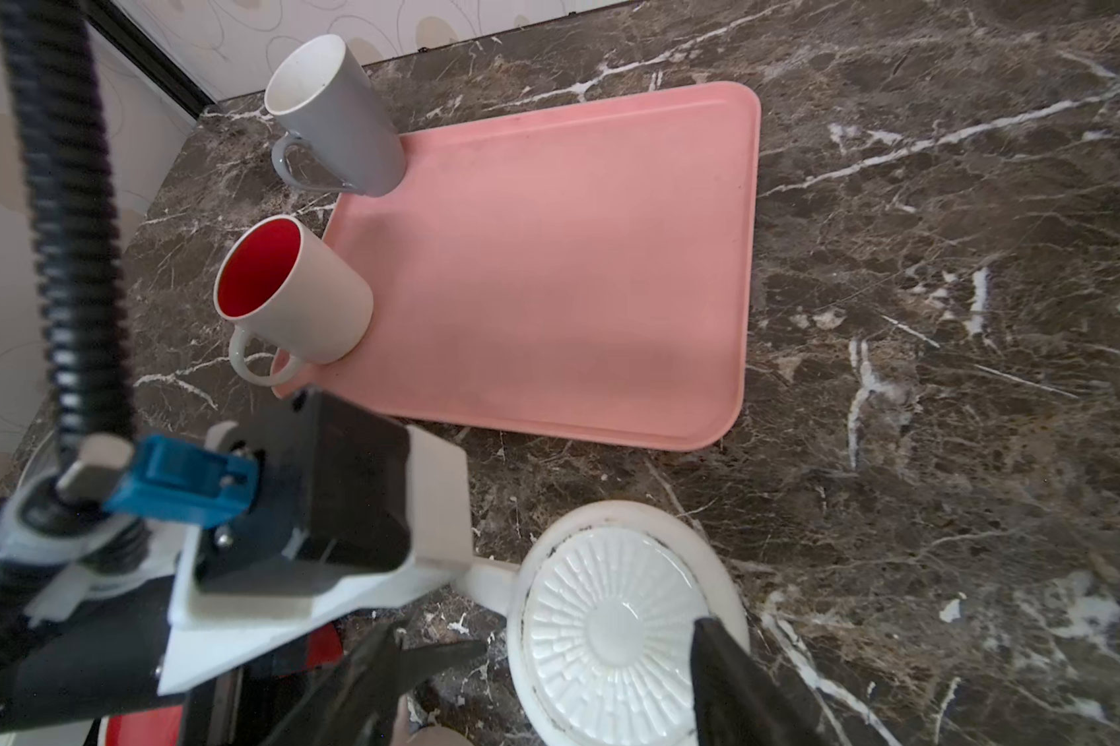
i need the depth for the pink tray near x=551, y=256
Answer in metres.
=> approximately 0.341 metres
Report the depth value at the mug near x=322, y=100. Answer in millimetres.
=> approximately 343 millimetres
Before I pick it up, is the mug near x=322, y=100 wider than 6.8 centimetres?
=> yes
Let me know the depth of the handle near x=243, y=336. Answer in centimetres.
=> approximately 32.4 centimetres
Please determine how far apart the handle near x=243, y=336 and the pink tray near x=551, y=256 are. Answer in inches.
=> approximately 9.2 inches
